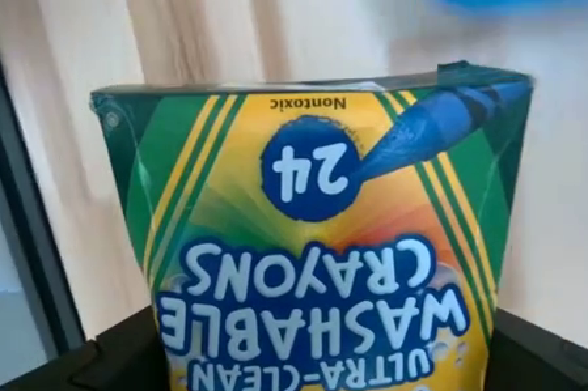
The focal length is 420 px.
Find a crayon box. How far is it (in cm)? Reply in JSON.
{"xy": [308, 243], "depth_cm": 6.4}
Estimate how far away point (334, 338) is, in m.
0.068
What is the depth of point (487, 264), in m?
0.070
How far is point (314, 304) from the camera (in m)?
0.066
